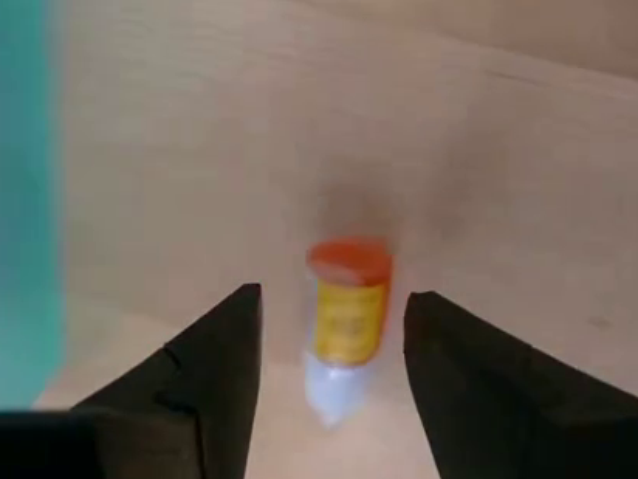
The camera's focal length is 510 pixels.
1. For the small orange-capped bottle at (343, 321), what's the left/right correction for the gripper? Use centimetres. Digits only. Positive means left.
-0.1
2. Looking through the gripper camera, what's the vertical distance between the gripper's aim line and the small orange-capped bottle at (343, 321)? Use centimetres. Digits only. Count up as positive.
-0.4
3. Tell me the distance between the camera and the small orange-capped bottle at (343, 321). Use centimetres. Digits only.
11.0
